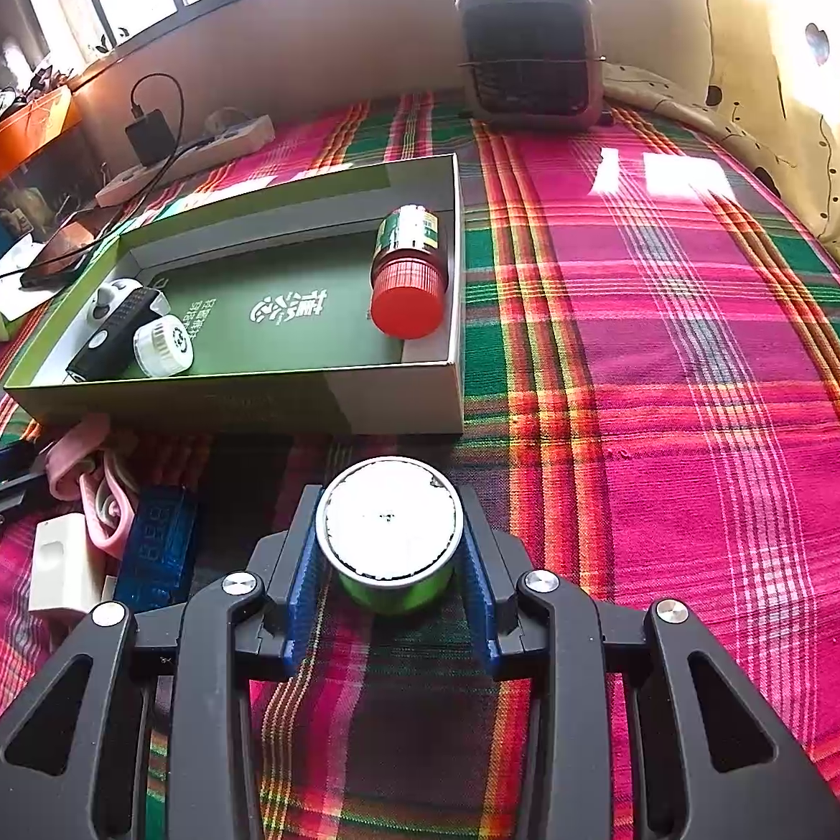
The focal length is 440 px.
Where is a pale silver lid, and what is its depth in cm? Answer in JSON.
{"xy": [387, 539], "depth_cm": 9.5}
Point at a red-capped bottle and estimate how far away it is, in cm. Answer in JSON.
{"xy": [408, 273], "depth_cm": 15.8}
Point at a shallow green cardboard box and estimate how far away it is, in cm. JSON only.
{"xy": [243, 401], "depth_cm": 14.7}
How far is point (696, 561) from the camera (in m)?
0.097
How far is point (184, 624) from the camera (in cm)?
6.3
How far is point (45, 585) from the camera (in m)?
0.116
